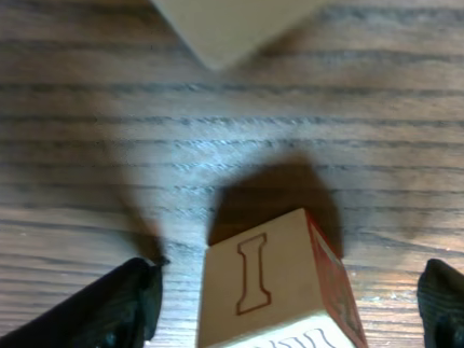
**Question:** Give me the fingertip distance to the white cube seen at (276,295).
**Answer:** Distance is 2 centimeters.

